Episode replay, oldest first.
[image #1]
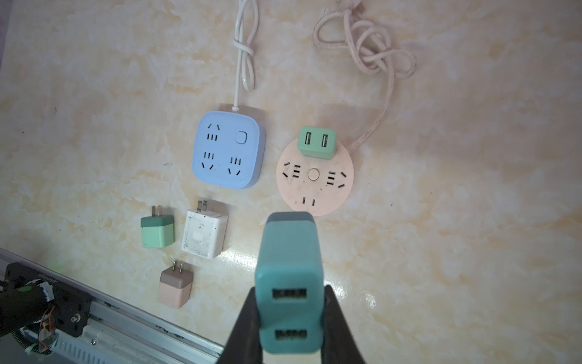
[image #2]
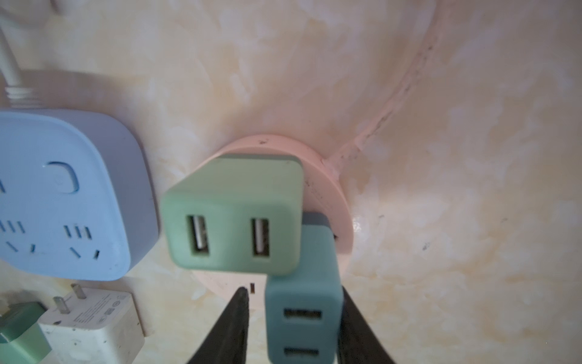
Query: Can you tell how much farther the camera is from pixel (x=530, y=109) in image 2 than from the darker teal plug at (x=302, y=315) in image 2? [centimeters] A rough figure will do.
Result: 4 cm
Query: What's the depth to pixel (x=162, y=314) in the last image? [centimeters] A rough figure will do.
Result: 18 cm
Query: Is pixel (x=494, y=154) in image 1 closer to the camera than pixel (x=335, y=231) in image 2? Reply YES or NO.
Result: NO
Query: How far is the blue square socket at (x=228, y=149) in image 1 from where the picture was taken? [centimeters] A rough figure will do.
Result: 28 cm
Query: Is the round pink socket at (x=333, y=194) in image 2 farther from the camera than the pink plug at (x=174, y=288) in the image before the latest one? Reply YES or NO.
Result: NO
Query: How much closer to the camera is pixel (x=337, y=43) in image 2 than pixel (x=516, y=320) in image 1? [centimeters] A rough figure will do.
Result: 14 cm
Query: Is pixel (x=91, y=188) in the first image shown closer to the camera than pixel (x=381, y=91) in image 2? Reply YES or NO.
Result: NO
